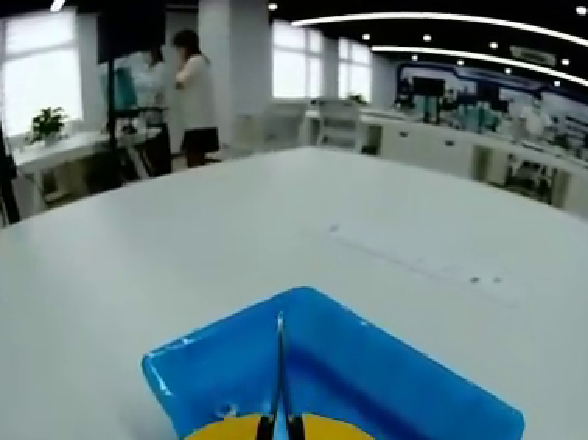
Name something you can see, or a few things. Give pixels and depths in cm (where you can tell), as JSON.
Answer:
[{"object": "container", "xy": [399, 405], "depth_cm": 16.4}, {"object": "tweezers", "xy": [280, 378]}, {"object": "small washer", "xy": [226, 411]}]

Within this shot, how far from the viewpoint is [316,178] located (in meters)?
0.71

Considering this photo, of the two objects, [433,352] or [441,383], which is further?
[433,352]

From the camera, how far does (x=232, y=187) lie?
0.63 meters

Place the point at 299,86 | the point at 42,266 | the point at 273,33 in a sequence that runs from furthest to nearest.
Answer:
the point at 299,86
the point at 273,33
the point at 42,266

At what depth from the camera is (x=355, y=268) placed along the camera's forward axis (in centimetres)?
34.9

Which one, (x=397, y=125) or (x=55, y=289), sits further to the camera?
(x=397, y=125)

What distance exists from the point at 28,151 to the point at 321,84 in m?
4.88

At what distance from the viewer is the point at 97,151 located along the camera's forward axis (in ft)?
5.62

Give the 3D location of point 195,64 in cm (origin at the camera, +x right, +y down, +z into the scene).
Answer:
(-70.9, -117.6, 218.0)

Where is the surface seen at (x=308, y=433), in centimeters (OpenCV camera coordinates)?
(0.5, 6.2, 8.2)

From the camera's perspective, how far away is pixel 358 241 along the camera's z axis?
0.41 meters

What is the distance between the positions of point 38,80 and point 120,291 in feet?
14.17

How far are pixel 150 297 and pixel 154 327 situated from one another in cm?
4.7

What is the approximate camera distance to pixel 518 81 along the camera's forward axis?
4.14m

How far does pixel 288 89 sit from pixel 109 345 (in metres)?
5.51

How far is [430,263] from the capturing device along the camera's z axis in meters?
0.36

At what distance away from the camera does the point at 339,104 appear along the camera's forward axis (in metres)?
2.80
